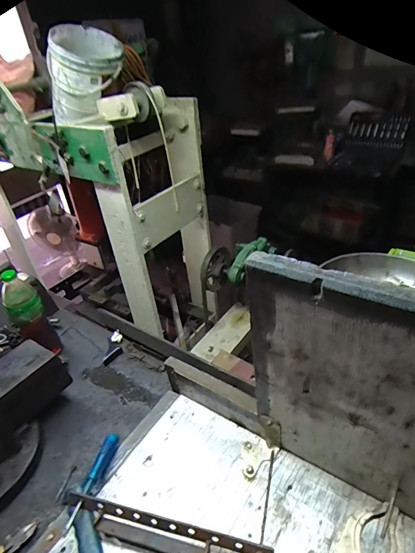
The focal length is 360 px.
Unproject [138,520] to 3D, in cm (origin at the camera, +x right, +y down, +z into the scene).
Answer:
(-10.6, 37.6, 55.0)

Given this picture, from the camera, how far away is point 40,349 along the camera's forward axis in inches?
29.31

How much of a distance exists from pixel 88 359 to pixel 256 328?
0.576 m

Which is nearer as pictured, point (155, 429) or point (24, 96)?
point (155, 429)

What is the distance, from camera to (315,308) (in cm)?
41.5

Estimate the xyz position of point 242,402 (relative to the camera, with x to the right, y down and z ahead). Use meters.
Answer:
(0.066, 0.235, 0.664)

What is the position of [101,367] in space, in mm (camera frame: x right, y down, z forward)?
(-267, 229, 898)

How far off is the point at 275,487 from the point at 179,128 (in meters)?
0.911

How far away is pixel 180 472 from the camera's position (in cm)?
63.7

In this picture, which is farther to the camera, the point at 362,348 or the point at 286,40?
the point at 286,40

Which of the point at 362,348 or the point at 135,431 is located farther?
the point at 135,431

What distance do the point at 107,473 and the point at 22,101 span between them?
1.042 metres

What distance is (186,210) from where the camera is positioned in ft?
3.376

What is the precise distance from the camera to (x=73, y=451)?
0.729 meters

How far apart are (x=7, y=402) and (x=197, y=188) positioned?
2.373ft

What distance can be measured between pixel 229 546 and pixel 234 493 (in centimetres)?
8.4

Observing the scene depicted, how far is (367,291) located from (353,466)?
0.333 meters

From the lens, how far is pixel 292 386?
52.8 cm

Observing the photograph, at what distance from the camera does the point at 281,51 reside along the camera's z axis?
7.572ft

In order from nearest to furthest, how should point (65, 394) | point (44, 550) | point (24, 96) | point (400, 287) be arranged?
point (400, 287), point (44, 550), point (65, 394), point (24, 96)

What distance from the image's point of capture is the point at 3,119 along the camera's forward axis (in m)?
1.016

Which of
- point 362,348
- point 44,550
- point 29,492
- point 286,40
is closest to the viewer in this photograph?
point 362,348

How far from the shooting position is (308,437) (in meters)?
0.577
